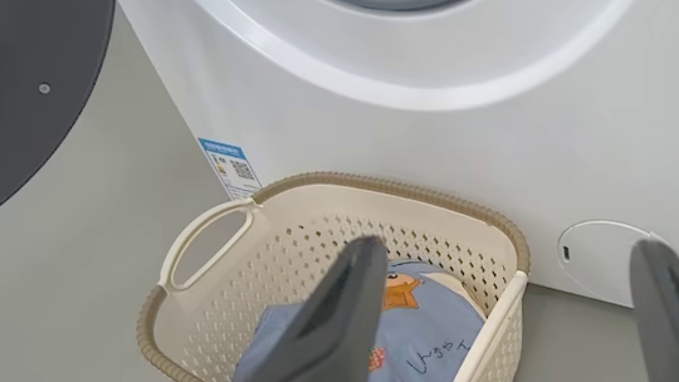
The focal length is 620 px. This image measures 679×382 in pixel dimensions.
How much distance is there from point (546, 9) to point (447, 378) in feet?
0.899

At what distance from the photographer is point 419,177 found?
54.6 cm

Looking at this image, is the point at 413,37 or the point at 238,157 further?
the point at 238,157

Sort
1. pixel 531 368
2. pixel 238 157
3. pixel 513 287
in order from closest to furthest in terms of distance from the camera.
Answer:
pixel 513 287
pixel 531 368
pixel 238 157

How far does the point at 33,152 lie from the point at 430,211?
0.306 metres

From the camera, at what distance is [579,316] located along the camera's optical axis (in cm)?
53.9

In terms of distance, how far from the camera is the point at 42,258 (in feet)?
2.785

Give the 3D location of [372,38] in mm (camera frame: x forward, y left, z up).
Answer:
(490, -26, 119)

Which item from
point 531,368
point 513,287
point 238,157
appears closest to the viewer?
point 513,287

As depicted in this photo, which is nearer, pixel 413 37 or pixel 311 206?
pixel 413 37

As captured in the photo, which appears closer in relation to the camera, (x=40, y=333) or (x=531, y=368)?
(x=531, y=368)

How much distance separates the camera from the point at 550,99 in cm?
40.5

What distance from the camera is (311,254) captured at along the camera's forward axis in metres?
0.629

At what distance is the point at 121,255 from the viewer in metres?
0.810

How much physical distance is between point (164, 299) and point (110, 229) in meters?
0.353

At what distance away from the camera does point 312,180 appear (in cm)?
60.1

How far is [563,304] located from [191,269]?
32.6cm

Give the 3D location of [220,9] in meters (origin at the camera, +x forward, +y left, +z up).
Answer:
(0.552, 0.097, 0.152)

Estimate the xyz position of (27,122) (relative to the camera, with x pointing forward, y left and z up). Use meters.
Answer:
(0.516, 0.223, 0.051)

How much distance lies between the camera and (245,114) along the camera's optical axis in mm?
632

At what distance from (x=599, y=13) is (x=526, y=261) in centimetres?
18.2

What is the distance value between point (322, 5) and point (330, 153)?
0.148m

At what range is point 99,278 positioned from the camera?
790 mm
